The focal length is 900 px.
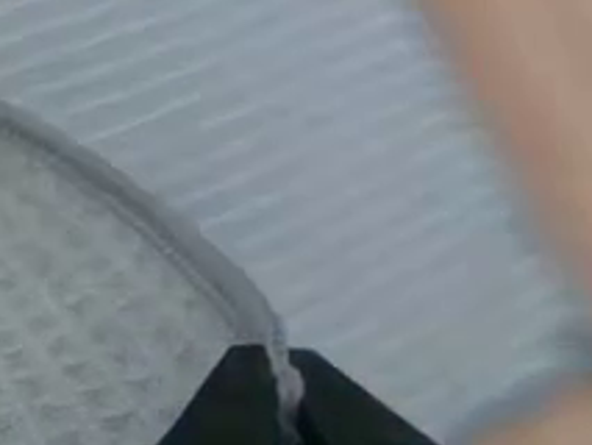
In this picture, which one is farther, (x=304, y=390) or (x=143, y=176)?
(x=143, y=176)

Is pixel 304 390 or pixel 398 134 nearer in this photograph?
pixel 304 390

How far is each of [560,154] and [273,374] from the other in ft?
0.570

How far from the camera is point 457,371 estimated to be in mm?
220

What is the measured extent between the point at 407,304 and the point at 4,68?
0.108m

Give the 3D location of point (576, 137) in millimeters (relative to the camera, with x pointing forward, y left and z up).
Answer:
(253, -75, 23)

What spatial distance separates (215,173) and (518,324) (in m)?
0.085

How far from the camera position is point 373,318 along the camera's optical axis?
0.215 m

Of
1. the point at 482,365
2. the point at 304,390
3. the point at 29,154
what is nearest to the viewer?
the point at 304,390

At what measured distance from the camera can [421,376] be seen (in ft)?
0.709

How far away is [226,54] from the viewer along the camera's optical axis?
0.712 feet

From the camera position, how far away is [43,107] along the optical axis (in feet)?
0.634

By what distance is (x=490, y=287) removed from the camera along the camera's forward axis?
9.05 inches

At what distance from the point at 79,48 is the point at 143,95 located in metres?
0.018

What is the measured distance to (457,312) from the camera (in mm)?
224

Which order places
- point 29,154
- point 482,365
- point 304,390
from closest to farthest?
point 304,390
point 29,154
point 482,365

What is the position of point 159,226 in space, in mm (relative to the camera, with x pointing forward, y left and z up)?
(194, 30, -1)

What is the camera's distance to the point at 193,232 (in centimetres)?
19.8

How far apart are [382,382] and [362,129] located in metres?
0.062

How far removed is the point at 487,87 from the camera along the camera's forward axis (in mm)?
248

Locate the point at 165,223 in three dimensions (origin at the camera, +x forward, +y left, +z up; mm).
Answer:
(195, 29, 0)

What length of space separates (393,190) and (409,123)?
0.76 inches
